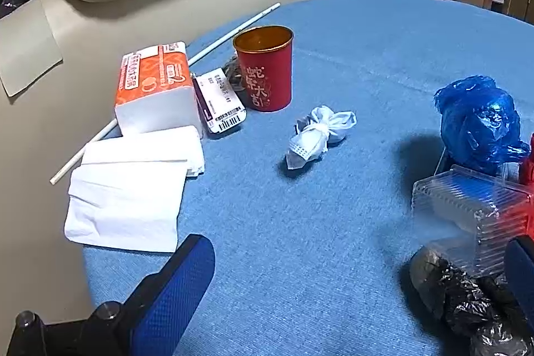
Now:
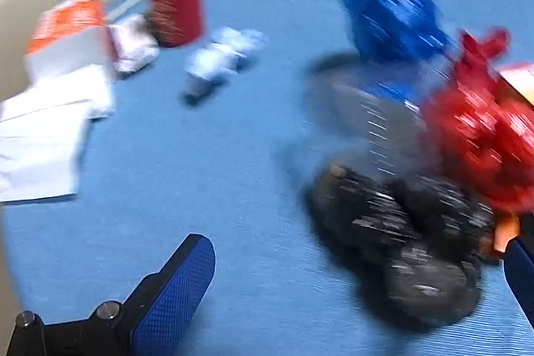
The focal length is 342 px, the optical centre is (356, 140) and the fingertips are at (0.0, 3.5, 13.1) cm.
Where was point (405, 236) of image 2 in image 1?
[488, 316]
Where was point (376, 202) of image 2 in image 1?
[468, 291]
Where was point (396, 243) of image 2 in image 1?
[482, 322]
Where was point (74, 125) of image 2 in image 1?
[173, 186]
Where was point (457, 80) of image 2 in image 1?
[531, 183]
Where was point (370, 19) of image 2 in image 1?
[466, 130]
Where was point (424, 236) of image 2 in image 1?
[501, 317]
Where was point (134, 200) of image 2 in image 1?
[234, 265]
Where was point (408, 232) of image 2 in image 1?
[490, 313]
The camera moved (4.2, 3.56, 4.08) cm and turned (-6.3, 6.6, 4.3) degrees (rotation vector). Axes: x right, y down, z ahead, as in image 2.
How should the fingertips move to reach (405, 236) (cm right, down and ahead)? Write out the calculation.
Same point in image 1: (488, 316)
Lens distortion: too large to triangulate
Depth ≈ 14.6 cm
Right of the camera = (x − centre x) × depth / focal length = (405 − 356) × 14.6 / 342 = 2.1 cm
Down from the camera = (y − centre y) × depth / focal length = (236 − 140) × 14.6 / 342 = 4.1 cm
From the fingertips = (right, down, depth) − fingertips = (2.1, 4.1, 14.6) − (0.0, 3.5, 13.1) = (2.1, 0.6, 1.5) cm
Between the fingers? maybe
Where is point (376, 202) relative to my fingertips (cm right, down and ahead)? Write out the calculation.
Same point in image 1: (468, 291)
Lens distortion: too large to triangulate
Depth ≈ 15.5 cm
Right of the camera = (x − centre x) × depth / focal length = (376 − 356) × 15.5 / 342 = 0.9 cm
Down from the camera = (y − centre y) × depth / focal length = (202 − 140) × 15.5 / 342 = 2.8 cm
From the fingertips = (right, down, depth) − fingertips = (0.9, 2.8, 15.5) − (0.0, 3.5, 13.1) = (0.9, -0.7, 2.4) cm
Between the fingers? no
